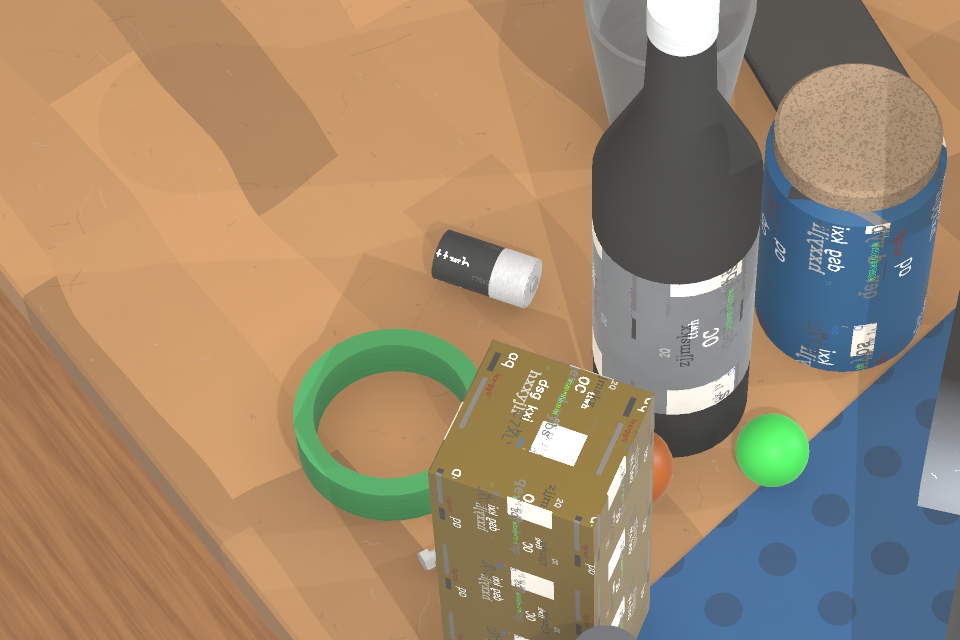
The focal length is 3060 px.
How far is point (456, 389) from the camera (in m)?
1.508
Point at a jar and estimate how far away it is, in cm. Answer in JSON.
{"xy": [849, 216], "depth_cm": 140.3}
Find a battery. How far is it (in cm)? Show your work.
Position in the image: (486, 268)
Edges: (436, 252), (537, 285)
Size in pixels = sqrt((537 - 436)^2 + (285 - 252)^2) = 106 px
Actual size ≈ 5.3 cm
Depth = focal length * actual size / size in pixels = 3060 * 5.3 / 106 = 153.0 cm
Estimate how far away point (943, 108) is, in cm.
160.2
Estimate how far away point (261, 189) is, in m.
1.588
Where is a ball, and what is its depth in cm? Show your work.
Position in the image: (772, 450)
Edges: (736, 450), (808, 450)
Size in pixels = 808 - 736 = 72 px
Actual size ≈ 3.4 cm
Depth = focal length * actual size / size in pixels = 3060 * 3.4 / 72 = 144.5 cm
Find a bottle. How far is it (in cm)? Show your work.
Position in the image: (678, 236)
Edges: (592, 229), (759, 229)
Size in pixels = 759 - 592 = 167 px
Actual size ≈ 7.4 cm
Depth = focal length * actual size / size in pixels = 3060 * 7.4 / 167 = 135.6 cm
